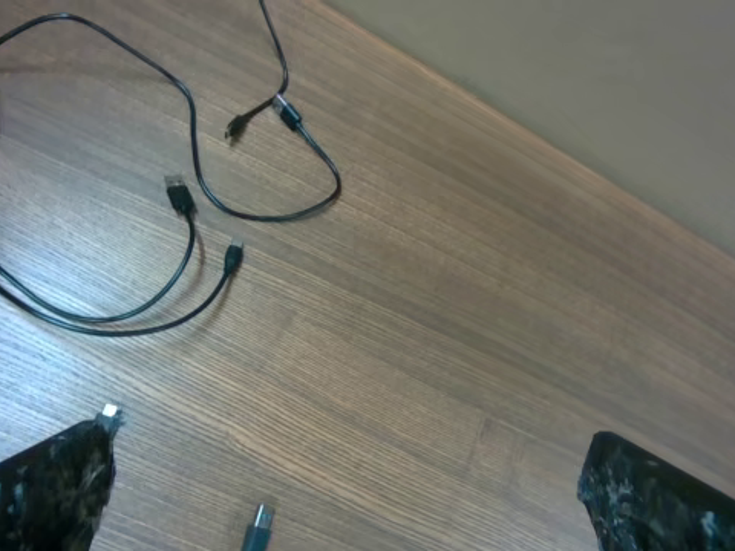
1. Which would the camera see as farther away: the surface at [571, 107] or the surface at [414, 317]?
The surface at [571, 107]
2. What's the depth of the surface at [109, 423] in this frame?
29.6 cm
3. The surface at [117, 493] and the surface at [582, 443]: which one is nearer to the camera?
The surface at [117, 493]
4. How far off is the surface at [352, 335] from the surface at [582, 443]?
20.3 cm
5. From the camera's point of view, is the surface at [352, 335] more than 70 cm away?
Nope
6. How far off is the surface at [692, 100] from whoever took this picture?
41.3 cm
